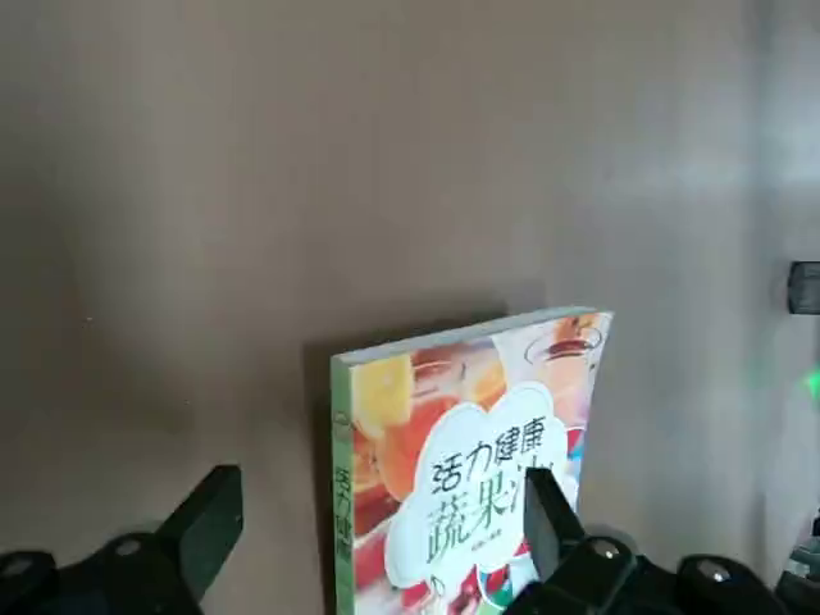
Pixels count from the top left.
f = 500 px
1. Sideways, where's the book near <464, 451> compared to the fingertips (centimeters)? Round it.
Right: 3 cm.
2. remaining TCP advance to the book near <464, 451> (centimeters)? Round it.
7 cm.
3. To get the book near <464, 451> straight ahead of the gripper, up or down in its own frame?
Down.
